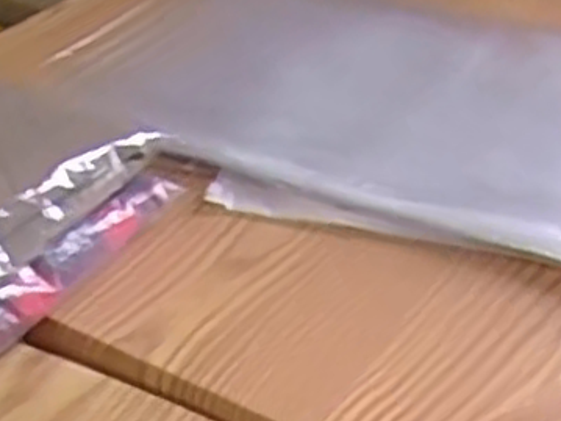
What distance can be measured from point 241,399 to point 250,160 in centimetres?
18.6

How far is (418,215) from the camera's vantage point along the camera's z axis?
0.62m

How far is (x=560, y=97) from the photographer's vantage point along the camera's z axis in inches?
28.40

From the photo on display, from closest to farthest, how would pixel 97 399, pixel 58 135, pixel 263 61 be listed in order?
1. pixel 97 399
2. pixel 58 135
3. pixel 263 61

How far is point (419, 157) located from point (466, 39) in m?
0.17

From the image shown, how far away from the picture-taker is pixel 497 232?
1.954ft

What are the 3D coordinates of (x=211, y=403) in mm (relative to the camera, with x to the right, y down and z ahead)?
(-34, 95, 511)

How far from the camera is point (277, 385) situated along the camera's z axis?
1.717 feet

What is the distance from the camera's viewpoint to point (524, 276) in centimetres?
58.6

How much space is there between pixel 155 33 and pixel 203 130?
0.13 metres

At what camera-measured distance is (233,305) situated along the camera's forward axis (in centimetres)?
56.4

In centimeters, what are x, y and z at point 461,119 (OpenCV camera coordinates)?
(12.5, -6.3, 69.7)

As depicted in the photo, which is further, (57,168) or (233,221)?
(233,221)

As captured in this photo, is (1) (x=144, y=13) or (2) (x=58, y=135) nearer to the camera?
(2) (x=58, y=135)

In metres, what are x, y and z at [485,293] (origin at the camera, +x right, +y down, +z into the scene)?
(0.116, 0.047, 0.573)

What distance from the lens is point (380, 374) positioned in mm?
525

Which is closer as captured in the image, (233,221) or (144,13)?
(233,221)

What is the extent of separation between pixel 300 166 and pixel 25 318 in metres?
0.20

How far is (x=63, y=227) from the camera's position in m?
0.54

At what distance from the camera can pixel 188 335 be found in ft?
1.78

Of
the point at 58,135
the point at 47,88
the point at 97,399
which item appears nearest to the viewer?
the point at 97,399

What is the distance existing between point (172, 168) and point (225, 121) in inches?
1.93

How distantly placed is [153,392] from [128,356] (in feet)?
0.08
